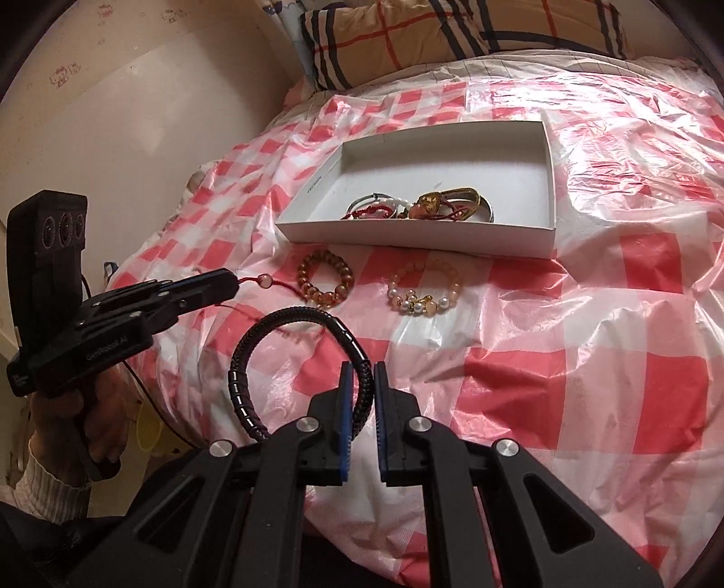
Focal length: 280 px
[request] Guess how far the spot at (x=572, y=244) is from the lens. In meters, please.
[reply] Estimated at 0.162 m.
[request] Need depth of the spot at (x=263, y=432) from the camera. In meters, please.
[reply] Somewhere near 0.115 m.
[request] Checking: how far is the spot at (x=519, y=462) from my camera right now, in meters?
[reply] Depth: 0.058 m.
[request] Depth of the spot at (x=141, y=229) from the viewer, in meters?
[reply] Estimated at 0.653 m.
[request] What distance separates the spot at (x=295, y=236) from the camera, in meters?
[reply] 0.315 m.
